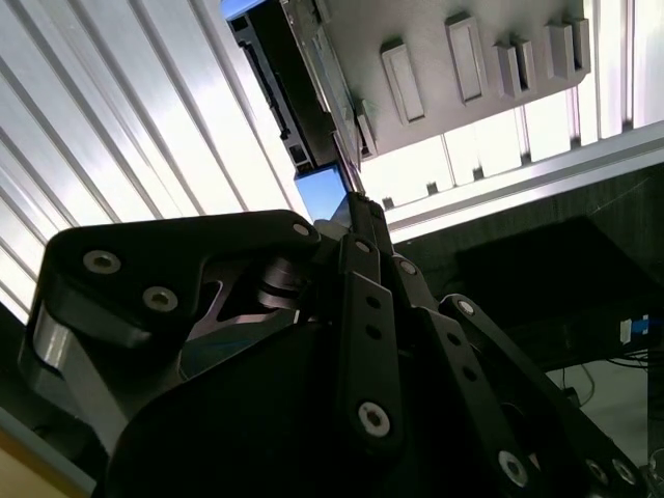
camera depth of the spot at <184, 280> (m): 0.080
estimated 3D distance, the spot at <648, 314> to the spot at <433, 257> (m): 0.596
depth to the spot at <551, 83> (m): 0.297
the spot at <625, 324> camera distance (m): 1.040
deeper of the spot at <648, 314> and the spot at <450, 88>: spot at <648, 314>
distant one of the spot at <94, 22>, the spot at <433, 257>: spot at <433, 257>
